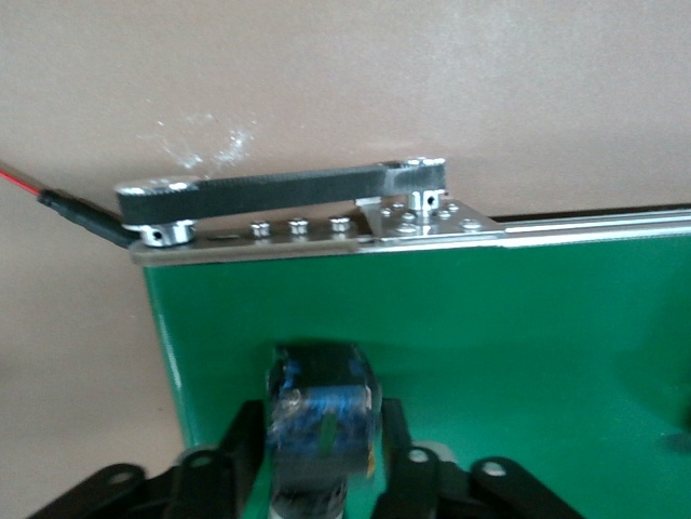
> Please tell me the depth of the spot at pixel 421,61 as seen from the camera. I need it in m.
0.192 metres.
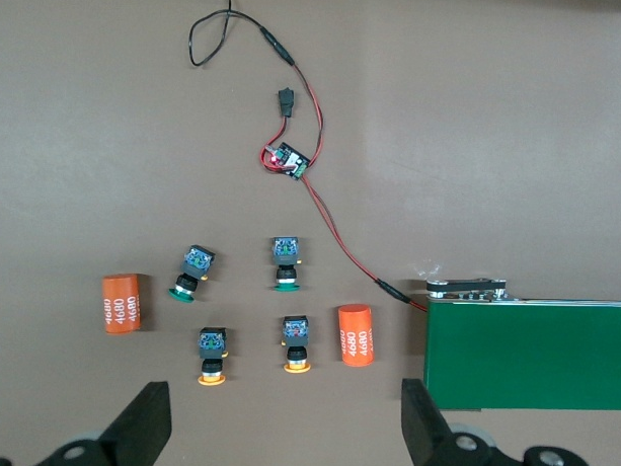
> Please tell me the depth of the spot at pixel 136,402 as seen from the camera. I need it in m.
0.131 metres.
